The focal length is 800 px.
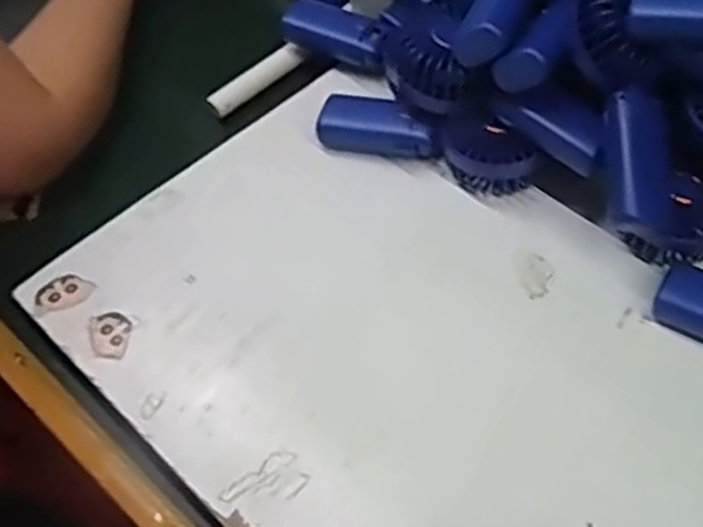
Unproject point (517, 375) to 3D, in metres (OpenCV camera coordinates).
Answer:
(0.109, 0.074, 0.517)

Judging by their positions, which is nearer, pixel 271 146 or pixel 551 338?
pixel 551 338

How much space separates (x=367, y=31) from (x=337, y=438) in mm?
349

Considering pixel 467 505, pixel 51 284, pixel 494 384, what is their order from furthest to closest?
pixel 51 284
pixel 494 384
pixel 467 505

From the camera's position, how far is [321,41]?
68.5 cm

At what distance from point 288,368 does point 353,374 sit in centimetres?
4.3

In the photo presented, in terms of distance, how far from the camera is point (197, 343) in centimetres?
55.1

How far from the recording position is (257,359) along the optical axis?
53.8 centimetres

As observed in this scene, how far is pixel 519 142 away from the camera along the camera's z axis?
55.7cm

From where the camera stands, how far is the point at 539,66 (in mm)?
521

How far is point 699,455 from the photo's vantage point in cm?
47.5

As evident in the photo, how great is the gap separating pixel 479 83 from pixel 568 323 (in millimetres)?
187

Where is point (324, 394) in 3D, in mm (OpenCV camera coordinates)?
(-16, 84, 516)

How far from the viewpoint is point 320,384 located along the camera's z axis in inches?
20.47

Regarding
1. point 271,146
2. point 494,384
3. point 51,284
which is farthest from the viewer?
point 271,146

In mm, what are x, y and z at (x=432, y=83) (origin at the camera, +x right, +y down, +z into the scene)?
(59, -130, 572)

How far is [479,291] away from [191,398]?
203mm

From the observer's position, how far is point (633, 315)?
0.527 m

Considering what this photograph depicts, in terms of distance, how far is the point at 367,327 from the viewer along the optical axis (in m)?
0.540

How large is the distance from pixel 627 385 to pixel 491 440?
0.099m

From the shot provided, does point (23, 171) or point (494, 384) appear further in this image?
point (23, 171)

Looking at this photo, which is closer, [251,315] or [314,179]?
[251,315]

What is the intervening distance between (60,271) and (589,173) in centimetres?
38.1
